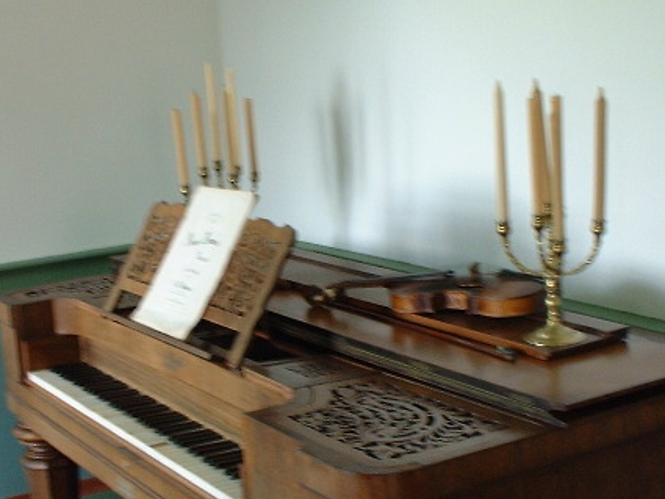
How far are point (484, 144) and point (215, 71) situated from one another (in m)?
1.23

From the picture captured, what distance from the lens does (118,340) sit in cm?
236

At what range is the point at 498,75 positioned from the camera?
2456 mm

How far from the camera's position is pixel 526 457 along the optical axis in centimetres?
154

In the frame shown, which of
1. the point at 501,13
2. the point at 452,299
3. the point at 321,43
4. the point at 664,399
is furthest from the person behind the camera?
the point at 321,43

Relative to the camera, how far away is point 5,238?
3.15 metres

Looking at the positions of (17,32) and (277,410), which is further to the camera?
(17,32)

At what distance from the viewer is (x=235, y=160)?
2.68 meters

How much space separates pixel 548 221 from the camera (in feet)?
5.92

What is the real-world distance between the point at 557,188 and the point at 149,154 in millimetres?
1887

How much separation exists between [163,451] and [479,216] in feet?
3.09

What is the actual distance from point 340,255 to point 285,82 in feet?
1.82

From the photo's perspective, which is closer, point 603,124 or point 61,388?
point 603,124

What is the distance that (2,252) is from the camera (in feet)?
10.4

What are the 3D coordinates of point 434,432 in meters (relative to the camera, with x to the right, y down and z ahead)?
(0.15, 0.26, 1.59)

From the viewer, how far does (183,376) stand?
2.11 meters

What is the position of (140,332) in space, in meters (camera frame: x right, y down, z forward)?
(-0.40, 0.17, 2.25)

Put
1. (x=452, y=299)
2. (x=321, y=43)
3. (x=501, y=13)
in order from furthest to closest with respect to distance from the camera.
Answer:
(x=321, y=43)
(x=501, y=13)
(x=452, y=299)

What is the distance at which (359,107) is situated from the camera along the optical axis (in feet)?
9.39

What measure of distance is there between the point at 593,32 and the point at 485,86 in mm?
320

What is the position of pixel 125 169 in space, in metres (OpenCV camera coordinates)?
(-0.63, -0.24, 3.34)

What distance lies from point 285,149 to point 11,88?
800 mm

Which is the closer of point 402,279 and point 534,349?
point 534,349
